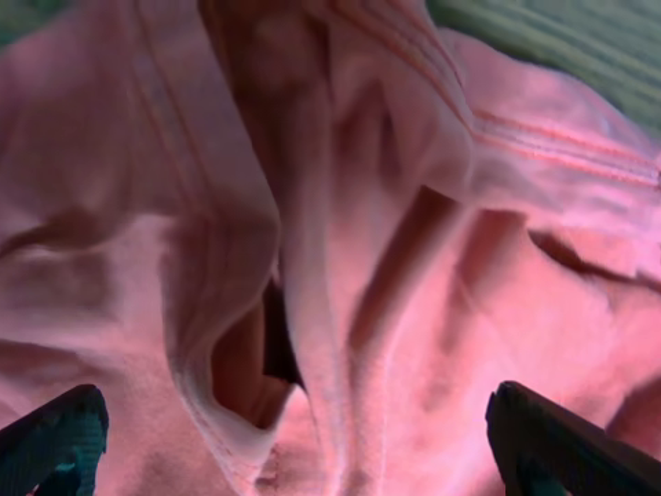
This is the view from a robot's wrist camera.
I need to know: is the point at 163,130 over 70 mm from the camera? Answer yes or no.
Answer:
yes
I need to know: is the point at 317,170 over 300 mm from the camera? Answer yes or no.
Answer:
no
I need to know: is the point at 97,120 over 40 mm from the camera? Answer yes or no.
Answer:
yes
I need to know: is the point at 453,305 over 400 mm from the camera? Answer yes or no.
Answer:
no
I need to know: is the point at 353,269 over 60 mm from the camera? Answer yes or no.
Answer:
yes
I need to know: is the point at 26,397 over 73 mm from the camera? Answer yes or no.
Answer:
yes
